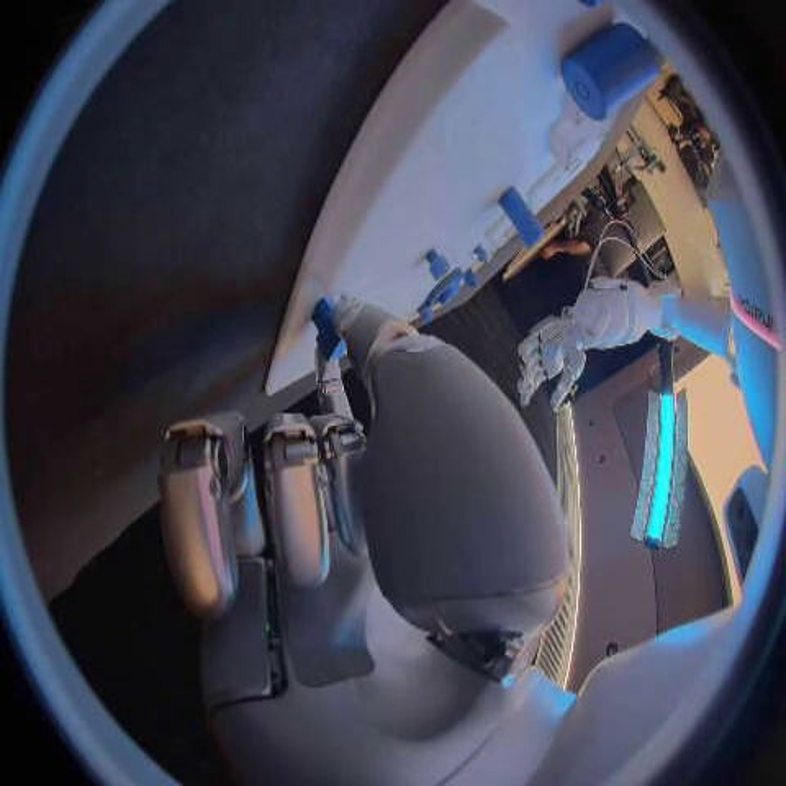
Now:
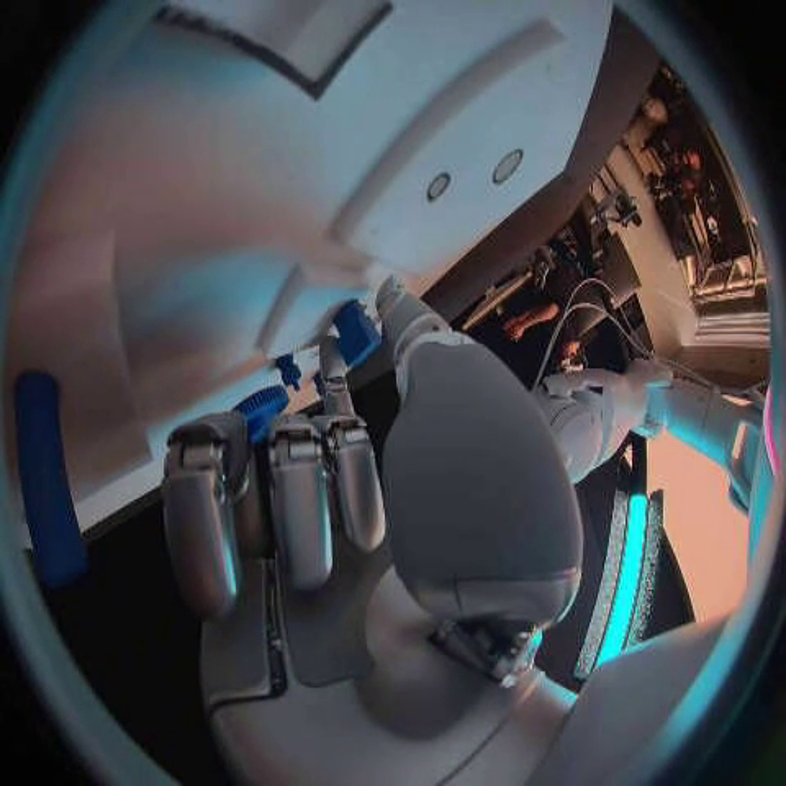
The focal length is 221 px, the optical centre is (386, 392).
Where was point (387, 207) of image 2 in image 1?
[544, 186]
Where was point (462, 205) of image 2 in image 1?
[556, 184]
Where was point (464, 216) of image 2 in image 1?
[554, 188]
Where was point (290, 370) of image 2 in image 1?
[484, 252]
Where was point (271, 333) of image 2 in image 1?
[498, 226]
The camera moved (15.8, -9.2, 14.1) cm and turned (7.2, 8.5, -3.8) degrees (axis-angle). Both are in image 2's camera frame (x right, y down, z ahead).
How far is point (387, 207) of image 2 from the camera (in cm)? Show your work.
Same point in image 1: (544, 186)
Lens distortion: too large to triangulate
Depth by eye: about 7.3 cm
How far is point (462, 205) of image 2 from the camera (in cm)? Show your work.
Same point in image 1: (556, 184)
Lens distortion: too large to triangulate
Depth by eye: about 10.0 cm
